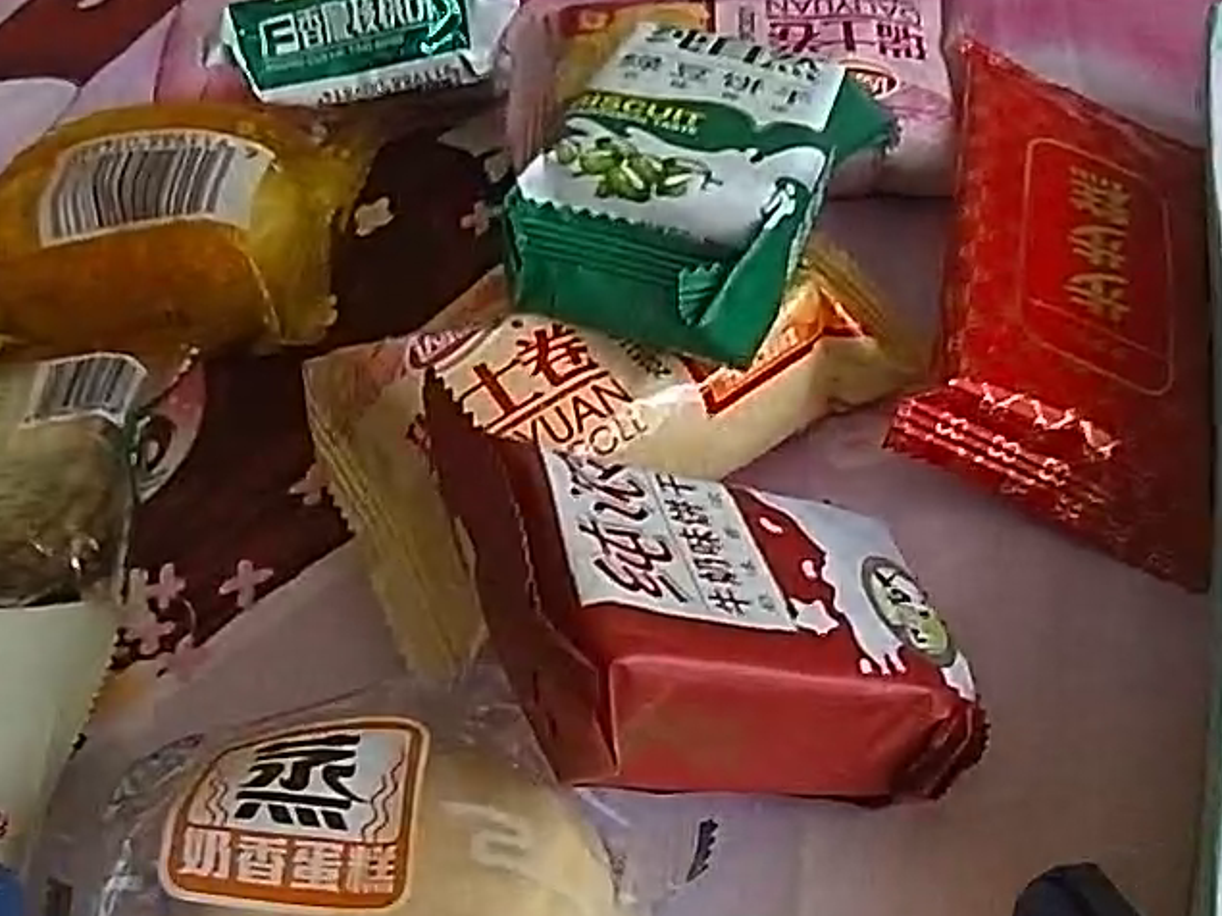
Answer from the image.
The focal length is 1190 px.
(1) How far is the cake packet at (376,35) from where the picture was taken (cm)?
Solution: About 24.9cm
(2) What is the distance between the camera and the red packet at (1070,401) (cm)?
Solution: About 17.6cm
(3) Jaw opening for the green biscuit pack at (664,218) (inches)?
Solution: About 1.7in
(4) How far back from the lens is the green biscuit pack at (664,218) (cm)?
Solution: About 17.1cm
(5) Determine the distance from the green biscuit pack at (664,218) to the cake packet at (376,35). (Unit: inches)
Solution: About 4.5in
